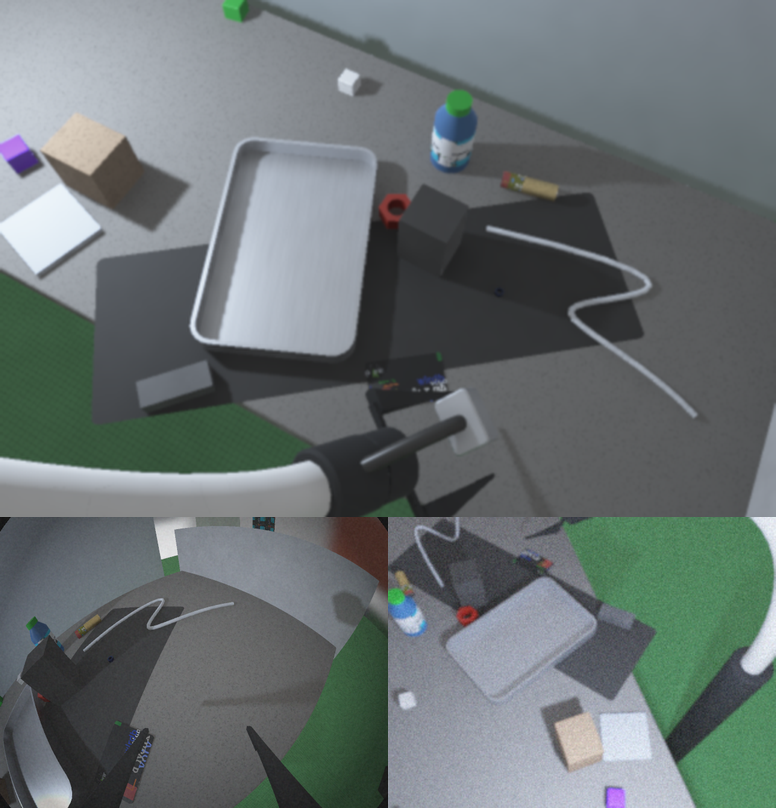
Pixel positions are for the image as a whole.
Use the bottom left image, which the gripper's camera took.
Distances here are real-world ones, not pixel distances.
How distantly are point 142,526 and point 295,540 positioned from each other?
55.7 cm

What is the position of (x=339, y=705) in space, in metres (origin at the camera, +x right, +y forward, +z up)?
(1.231, 0.746, -0.366)

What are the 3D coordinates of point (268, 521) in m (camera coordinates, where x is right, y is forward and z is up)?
(0.942, 1.032, 1.773)

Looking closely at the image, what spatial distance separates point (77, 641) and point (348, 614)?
545 millimetres

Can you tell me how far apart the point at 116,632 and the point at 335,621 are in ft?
1.353

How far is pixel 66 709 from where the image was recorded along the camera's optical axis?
157 mm

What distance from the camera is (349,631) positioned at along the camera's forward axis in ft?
0.475

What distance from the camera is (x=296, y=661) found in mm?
176

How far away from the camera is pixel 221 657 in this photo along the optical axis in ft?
0.632

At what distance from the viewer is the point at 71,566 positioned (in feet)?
1.015

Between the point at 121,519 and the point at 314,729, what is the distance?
156.8 cm

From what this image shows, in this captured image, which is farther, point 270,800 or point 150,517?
point 270,800

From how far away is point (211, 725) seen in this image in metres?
0.140

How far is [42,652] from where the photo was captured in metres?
0.114

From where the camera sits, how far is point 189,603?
28.7 centimetres

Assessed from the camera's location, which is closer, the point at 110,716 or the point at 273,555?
the point at 110,716
